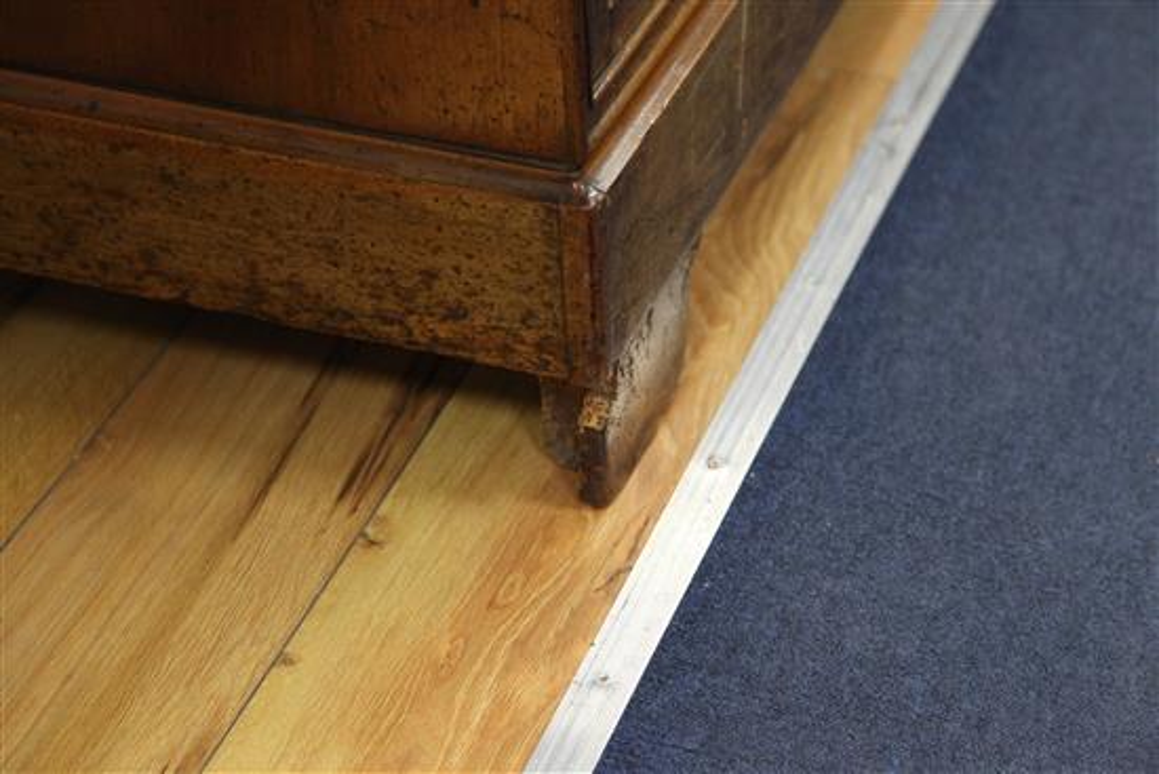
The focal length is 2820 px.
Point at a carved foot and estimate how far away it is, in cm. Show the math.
Pixel: (620, 399)
Opposite edges: (580, 494), (690, 254)
Span in pixels = sqrt((690 - 580)^2 + (494 - 254)^2) = 264 px
Actual span ≈ 14.0 cm
Depth = focal length * actual span / span in pixels = 2820 * 14.0 / 264 = 149.5 cm
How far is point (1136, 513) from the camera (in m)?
1.50
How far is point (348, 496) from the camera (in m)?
1.53
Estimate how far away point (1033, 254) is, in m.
1.66
